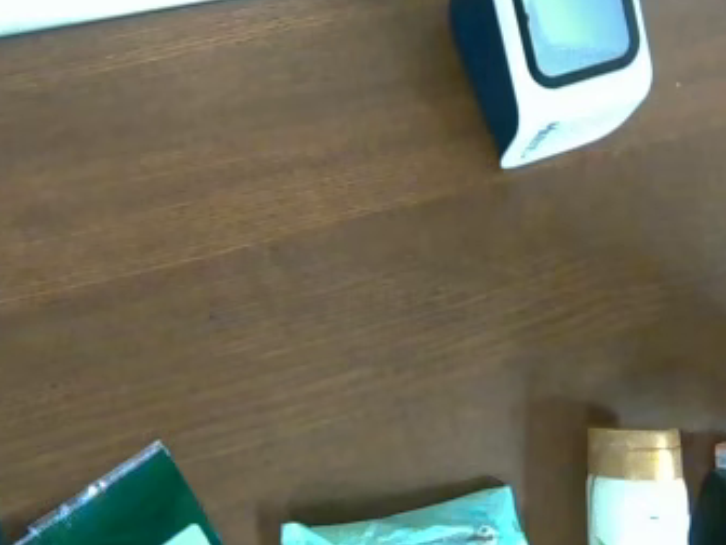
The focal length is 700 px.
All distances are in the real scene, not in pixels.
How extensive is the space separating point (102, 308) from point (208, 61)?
15.5 cm

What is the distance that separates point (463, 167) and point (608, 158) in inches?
3.91

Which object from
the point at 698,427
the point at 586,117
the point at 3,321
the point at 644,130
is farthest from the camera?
the point at 644,130

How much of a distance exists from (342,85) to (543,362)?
8.01 inches

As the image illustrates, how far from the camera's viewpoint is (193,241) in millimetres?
386

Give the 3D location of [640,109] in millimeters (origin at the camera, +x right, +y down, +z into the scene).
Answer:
(183, -108, 464)

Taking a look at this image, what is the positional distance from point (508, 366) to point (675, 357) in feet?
0.360

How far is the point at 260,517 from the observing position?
0.366 meters

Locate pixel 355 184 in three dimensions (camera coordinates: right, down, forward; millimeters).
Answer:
(-5, -51, 412)

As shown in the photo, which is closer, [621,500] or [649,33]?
[621,500]

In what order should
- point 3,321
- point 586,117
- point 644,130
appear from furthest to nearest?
point 644,130
point 586,117
point 3,321

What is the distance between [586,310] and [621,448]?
0.297 ft

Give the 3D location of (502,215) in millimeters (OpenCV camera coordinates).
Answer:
(84, -35, 428)

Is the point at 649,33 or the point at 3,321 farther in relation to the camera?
the point at 649,33

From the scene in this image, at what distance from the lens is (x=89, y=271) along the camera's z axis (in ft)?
1.217

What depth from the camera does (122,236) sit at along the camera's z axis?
378 millimetres

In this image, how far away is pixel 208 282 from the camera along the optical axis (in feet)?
1.258

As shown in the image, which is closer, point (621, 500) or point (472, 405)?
point (621, 500)

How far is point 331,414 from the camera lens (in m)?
0.384

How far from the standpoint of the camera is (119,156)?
386 mm

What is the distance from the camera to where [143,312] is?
0.373m

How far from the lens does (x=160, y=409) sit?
1.199ft

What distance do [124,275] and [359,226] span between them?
13.4 centimetres
